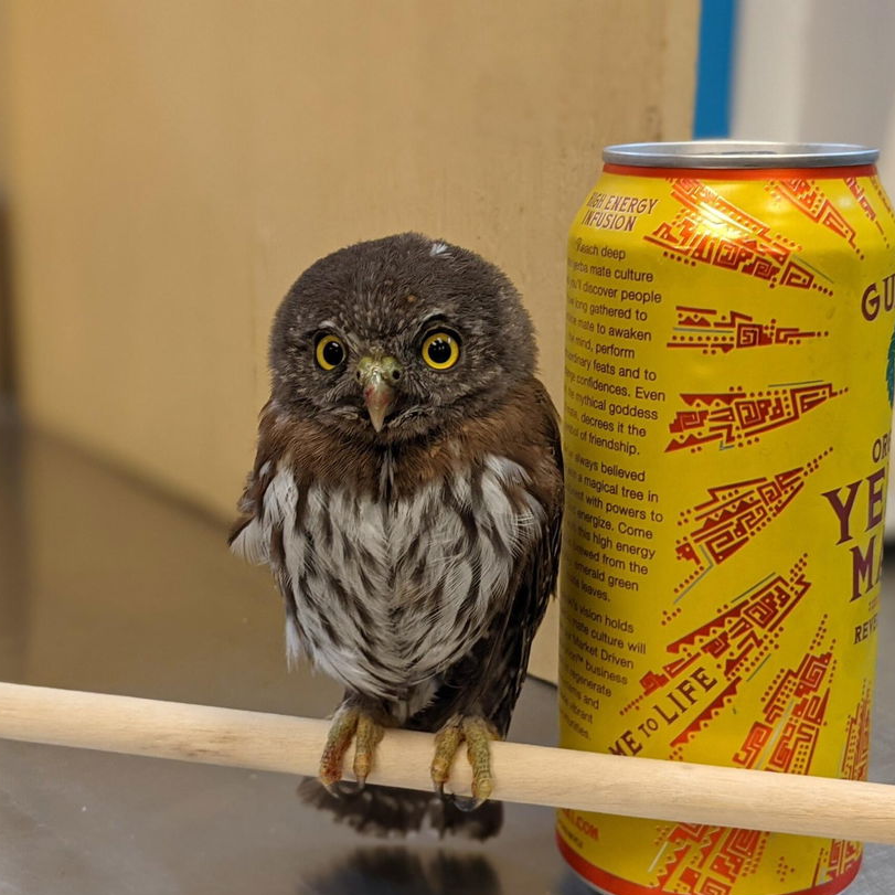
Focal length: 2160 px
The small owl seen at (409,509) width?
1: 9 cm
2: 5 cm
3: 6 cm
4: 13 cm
3: 6 cm
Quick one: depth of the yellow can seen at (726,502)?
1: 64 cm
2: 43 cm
2: 43 cm
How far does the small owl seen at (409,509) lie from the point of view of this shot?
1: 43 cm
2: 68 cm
1: 43 cm
